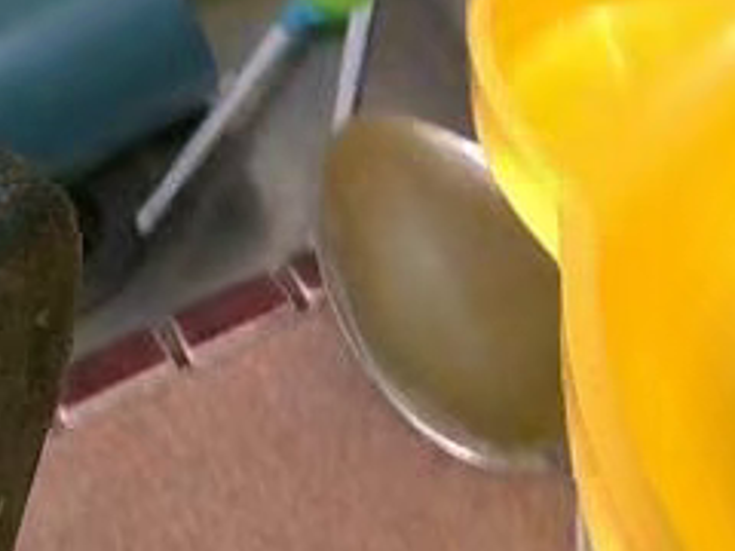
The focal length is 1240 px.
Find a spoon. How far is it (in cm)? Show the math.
Position in the image: (427, 292)
Endpoints: (434, 128), (442, 449)
Size in pixels = √((442 - 434)² + (449 - 128)²) = 321 px
Actual size ≈ 4.4 cm
Depth = focal length × actual size / size in pixels = 1240 × 4.4 / 321 = 17.0 cm
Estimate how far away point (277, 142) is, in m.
0.411
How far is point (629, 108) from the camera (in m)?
0.139
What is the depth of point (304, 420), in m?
0.171
